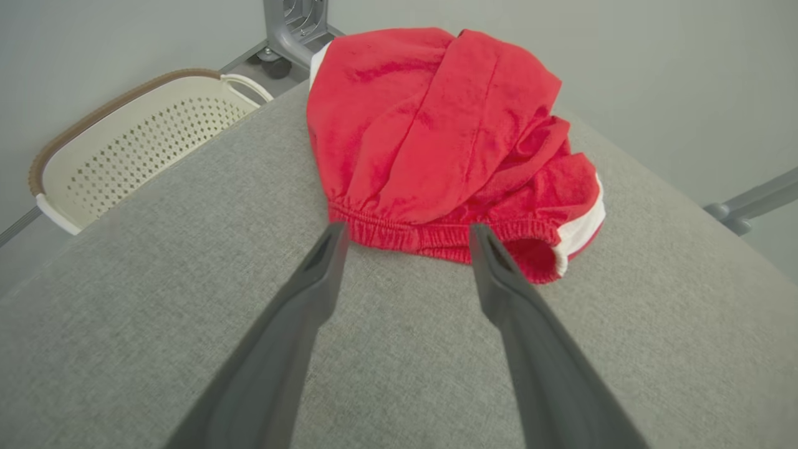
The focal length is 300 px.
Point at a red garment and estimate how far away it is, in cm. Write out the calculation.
Position in the image: (441, 148)
Endpoints: (307, 113), (596, 177)
Size in pixels = sqrt((596 - 307)**2 + (177 - 113)**2) = 296 px
True size ~ 20.1 cm
Depth = focal length * true size / size in pixels = 300 * 20.1 / 296 = 20.4 cm
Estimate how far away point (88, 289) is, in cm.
14.9
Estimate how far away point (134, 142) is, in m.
0.465
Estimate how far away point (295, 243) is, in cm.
18.0
